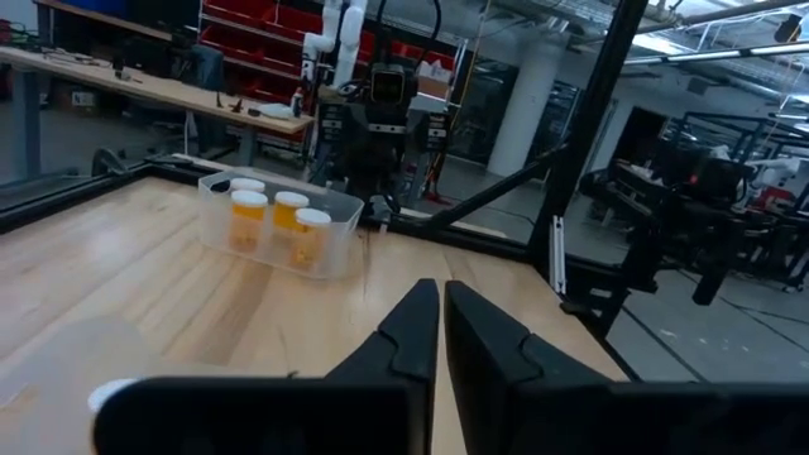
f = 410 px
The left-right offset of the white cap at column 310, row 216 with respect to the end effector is 5.4 inches to the left.
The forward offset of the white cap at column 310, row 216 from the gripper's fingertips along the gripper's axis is 16.1 inches.
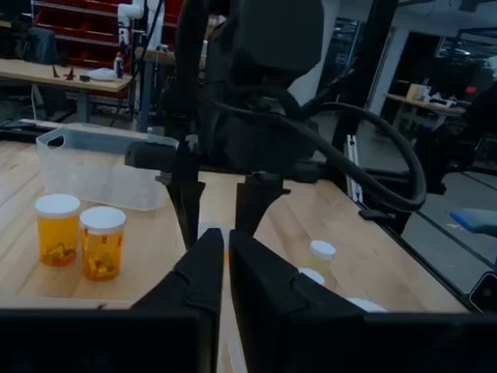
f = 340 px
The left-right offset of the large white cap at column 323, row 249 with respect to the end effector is 4.8 inches to the right.
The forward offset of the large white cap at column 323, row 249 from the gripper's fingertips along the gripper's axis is 8.6 inches.
